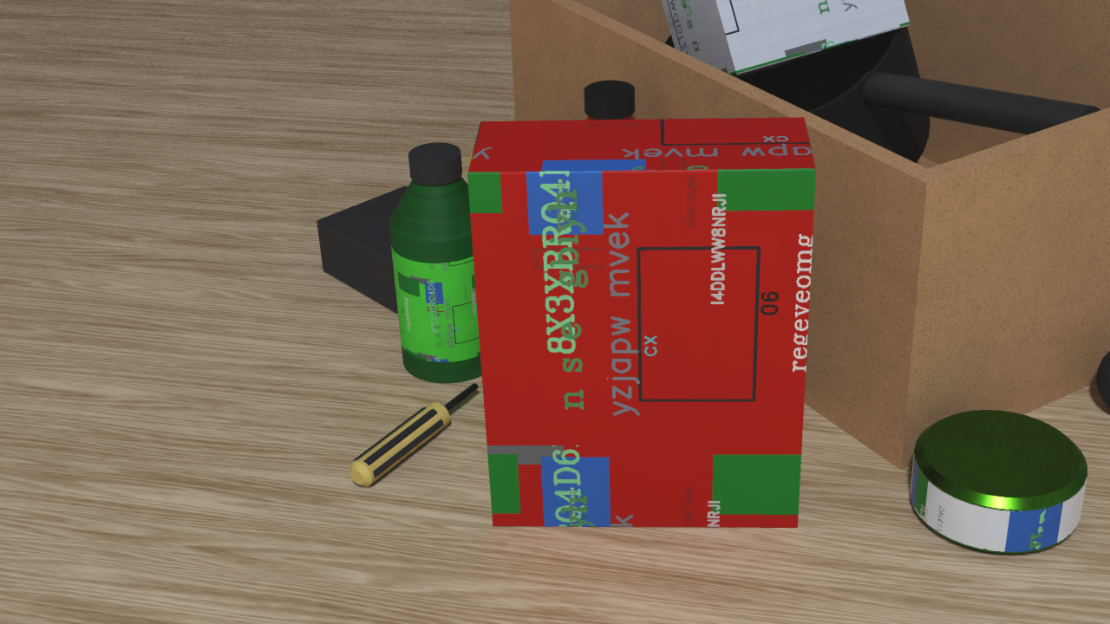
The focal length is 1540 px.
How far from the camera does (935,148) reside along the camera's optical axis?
3.787 feet

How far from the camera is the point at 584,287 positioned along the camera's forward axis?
2.380ft

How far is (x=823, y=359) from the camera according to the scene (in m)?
0.860

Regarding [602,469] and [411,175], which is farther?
[411,175]

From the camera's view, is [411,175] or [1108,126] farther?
[411,175]

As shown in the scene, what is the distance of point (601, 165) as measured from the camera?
70.1 centimetres

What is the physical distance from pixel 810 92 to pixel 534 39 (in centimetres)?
22.0

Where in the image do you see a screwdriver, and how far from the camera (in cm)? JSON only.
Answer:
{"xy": [403, 440], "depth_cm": 84.7}

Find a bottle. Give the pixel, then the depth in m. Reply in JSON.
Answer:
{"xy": [436, 269], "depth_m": 0.883}

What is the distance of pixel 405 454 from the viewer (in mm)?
847

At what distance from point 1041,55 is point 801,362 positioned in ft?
1.361

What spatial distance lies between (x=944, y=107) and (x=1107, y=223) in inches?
4.93

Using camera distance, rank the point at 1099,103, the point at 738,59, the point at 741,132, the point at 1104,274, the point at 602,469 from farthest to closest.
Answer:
the point at 1099,103 → the point at 738,59 → the point at 1104,274 → the point at 602,469 → the point at 741,132

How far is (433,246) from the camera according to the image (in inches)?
34.48

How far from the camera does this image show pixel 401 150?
48.14 inches

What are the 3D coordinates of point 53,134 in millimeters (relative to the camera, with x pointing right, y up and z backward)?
(-415, 147, -1277)

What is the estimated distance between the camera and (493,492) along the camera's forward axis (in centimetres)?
78.8

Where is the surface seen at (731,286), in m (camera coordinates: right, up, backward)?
(0.082, 0.012, -0.721)

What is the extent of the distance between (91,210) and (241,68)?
0.291 metres
